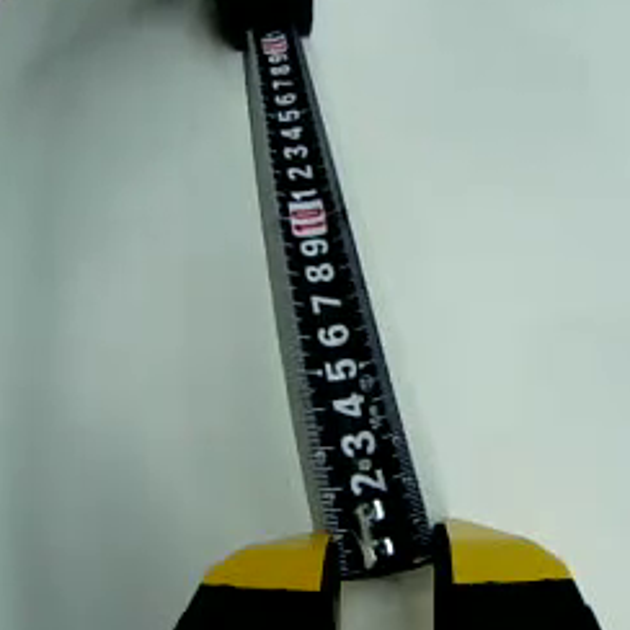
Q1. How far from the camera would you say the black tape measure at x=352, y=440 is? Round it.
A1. 12 centimeters

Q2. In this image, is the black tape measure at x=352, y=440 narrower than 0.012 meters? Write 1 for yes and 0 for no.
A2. 0

